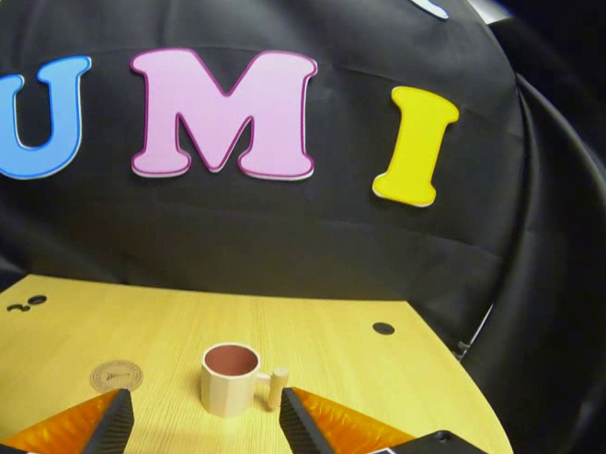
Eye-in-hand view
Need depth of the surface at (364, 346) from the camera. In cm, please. 54.0 cm
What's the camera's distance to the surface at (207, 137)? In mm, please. 519 mm
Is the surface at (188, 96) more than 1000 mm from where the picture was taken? no
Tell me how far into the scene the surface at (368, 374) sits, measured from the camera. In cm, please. 45.1 cm
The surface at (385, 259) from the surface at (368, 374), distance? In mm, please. 329 mm
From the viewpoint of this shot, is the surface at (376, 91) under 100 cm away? yes
